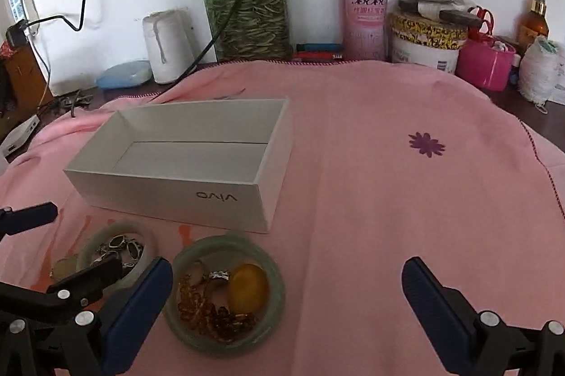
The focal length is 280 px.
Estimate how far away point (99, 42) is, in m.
0.415
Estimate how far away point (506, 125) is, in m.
0.208
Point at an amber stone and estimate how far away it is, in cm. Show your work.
Position in the image: (247, 286)
Edges: (227, 289), (269, 289)
Span in the image = 269 - 227 = 42 px
Real span ~ 2.2 cm
Depth = focal length * real span / span in the image = 280 * 2.2 / 42 = 14.7 cm
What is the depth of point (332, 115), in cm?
26.5
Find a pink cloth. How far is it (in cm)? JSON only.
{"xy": [379, 159], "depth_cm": 21.7}
